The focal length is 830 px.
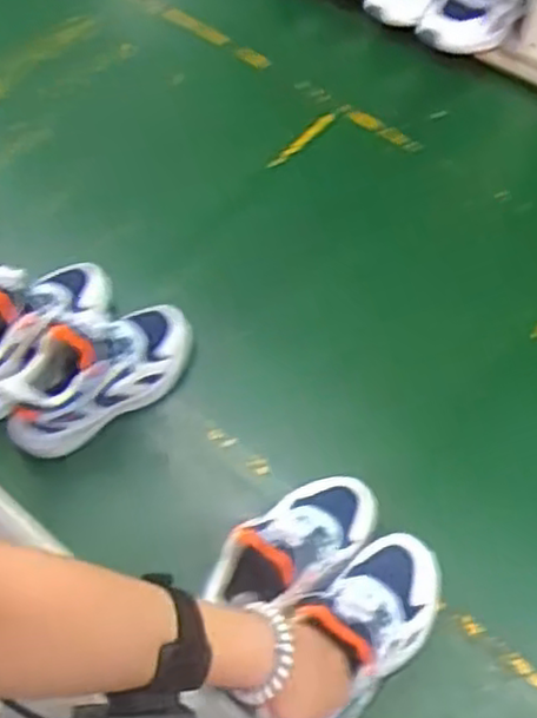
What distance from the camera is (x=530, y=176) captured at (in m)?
0.977

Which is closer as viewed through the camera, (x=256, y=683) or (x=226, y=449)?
(x=256, y=683)

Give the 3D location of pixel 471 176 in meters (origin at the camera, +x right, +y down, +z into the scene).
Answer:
(0.241, -0.216, 0.979)

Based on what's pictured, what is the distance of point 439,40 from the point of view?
103.6cm

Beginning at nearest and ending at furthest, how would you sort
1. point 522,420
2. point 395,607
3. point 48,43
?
1. point 395,607
2. point 522,420
3. point 48,43

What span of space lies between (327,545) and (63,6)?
0.907 m

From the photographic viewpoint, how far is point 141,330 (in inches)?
32.10

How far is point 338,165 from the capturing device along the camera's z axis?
99.5 cm

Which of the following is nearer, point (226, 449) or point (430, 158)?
point (226, 449)

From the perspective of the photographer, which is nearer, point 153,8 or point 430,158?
point 430,158

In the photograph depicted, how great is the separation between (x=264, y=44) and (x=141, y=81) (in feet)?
0.688

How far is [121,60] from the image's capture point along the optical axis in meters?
1.093

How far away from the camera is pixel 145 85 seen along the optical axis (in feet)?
3.541

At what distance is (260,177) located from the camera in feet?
3.256

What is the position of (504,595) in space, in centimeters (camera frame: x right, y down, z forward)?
(22.2, 22.3, 77.7)

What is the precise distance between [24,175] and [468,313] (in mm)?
548

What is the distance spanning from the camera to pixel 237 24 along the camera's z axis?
1210mm

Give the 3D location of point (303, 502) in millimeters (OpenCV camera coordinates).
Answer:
(31, 126, 729)

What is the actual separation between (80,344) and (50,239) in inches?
10.40

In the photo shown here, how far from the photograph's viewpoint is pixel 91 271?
880mm

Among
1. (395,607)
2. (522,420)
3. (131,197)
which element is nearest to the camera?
(395,607)

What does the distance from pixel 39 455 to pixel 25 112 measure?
490 millimetres

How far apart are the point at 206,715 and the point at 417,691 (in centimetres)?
17.5
